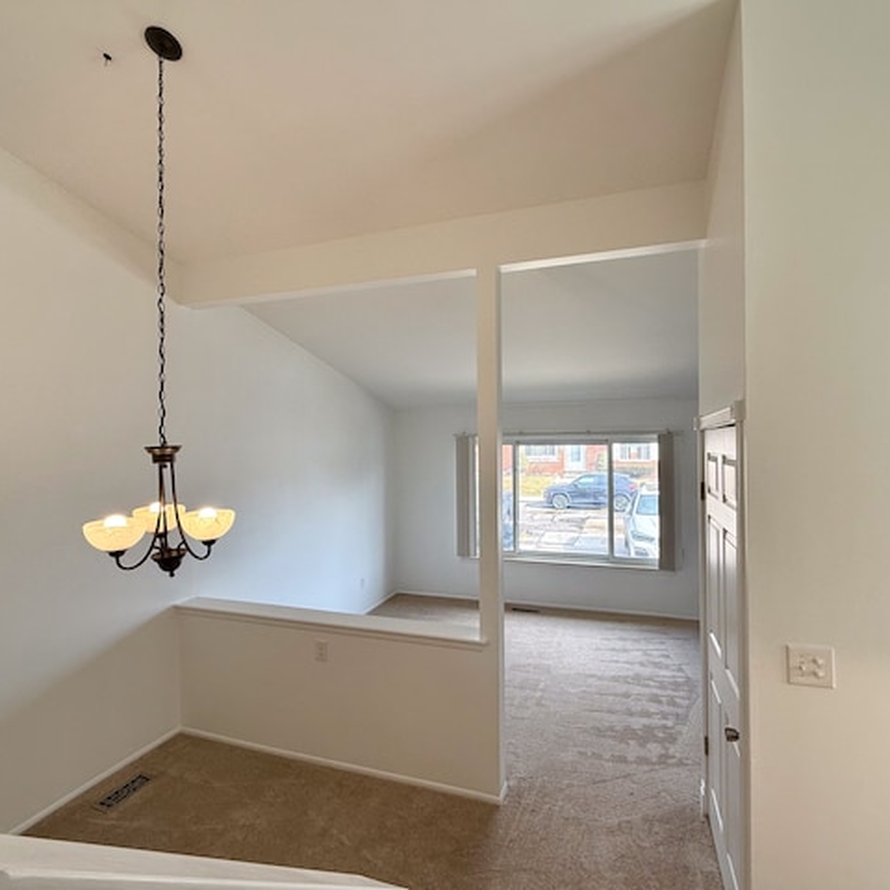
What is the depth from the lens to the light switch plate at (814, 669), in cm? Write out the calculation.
Edges: (786, 666), (835, 666)
Real span across the view: about 13.8 cm
Apparent span = 835 - 786 = 49 px
Focal length: about 520 px
Depth = focal length * real span / apparent span = 520 * 13.8 / 49 = 146.4 cm
